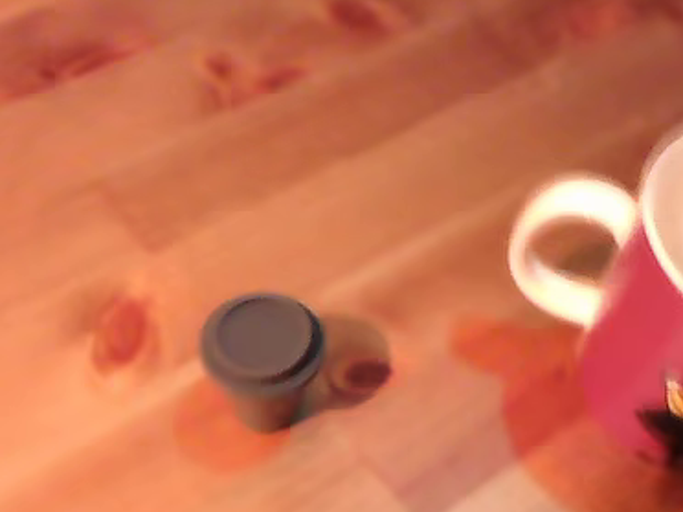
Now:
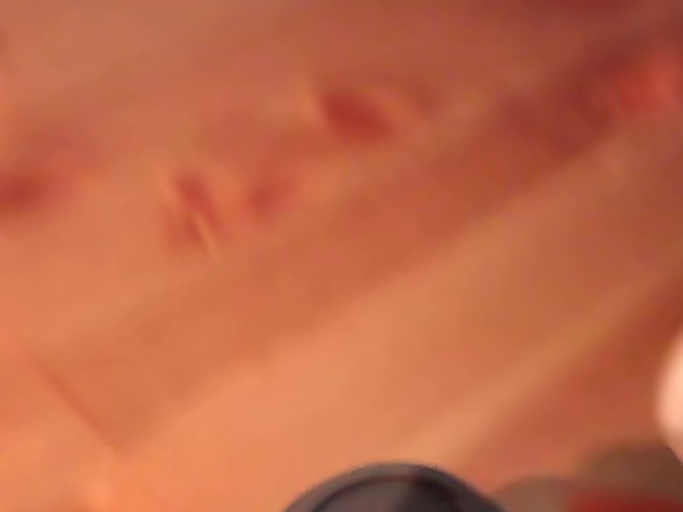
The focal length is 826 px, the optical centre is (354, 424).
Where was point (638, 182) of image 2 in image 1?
[567, 96]
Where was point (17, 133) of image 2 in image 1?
[90, 9]
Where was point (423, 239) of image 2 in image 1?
[391, 124]
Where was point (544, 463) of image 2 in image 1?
[447, 294]
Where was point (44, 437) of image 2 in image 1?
[102, 239]
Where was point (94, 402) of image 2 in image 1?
[137, 219]
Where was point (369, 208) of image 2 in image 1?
[355, 96]
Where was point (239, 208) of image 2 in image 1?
[255, 86]
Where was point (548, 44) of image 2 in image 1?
out of view
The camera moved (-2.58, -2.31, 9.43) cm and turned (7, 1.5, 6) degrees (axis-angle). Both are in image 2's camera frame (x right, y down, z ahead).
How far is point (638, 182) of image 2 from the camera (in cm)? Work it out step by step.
Same point in image 1: (567, 96)
Lens distortion: small
With the camera's turn undone = (567, 96) rotated by (-7, -1.5, -6) degrees = (507, 191)
Shift in x = 507 - 638 = -131 px
Pixels from centre = 507 - 354 = 153 px
Depth = (focal length * move right - pixels from centre * move ahead) / shift = (826 * (-2.58) - 153 * 9.43) / (-131) = (-2131.08 - 1442.79) / (-131) = -3573.87 / (-131) = 27.3 cm
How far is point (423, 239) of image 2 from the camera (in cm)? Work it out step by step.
Same point in image 1: (391, 124)
Lens distortion: small
With the camera's turn undone = (391, 124) rotated by (-7, -1.5, -6) degrees = (343, 233)
Shift in x = 343 - 423 = -80 px
Pixels from centre = 343 - 354 = -11 px
Depth = (focal length * move right - pixels from centre * move ahead) / shift = (826 * (-2.58) - (-11) * 9.43) / (-80) = (-2131.08 - (-103.73)) / (-80) = -2027.35 / (-80) = 25.3 cm
